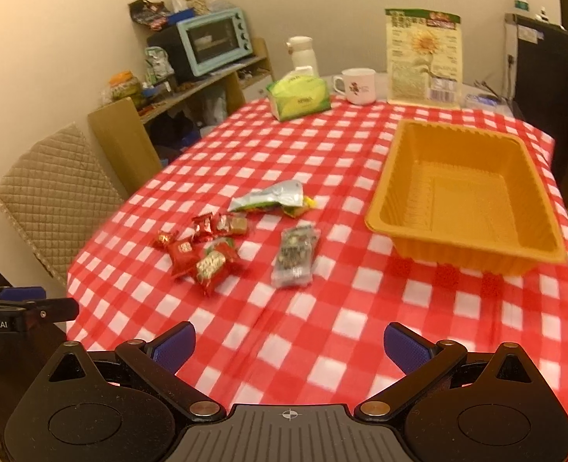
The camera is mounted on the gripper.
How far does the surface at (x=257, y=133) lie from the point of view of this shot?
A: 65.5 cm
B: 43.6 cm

A

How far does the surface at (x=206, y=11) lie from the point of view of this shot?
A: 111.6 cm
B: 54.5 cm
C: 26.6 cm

A

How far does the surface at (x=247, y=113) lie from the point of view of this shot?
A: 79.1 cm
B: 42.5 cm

A

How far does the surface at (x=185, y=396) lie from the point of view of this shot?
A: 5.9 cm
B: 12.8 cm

A

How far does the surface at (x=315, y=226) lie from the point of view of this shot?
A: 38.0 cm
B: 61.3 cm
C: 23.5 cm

A

